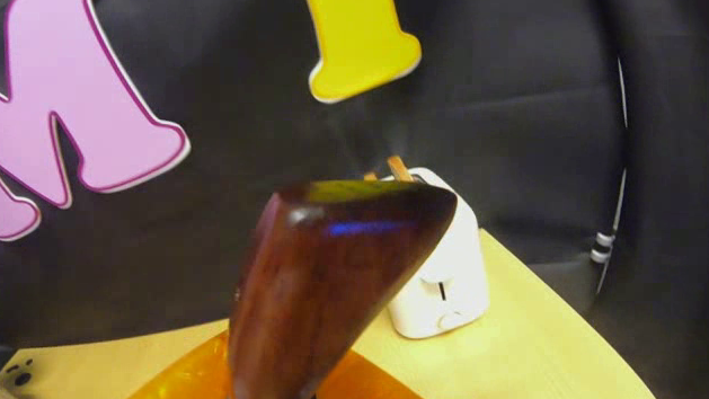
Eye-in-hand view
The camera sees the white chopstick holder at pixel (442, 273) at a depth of 35.7 centimetres.
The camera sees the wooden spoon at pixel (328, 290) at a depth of 6.4 centimetres.
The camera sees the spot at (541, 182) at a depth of 53.7 centimetres.
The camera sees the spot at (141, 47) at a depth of 30.4 centimetres.
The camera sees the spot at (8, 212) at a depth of 32.3 centimetres.
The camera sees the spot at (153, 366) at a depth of 47.3 centimetres.
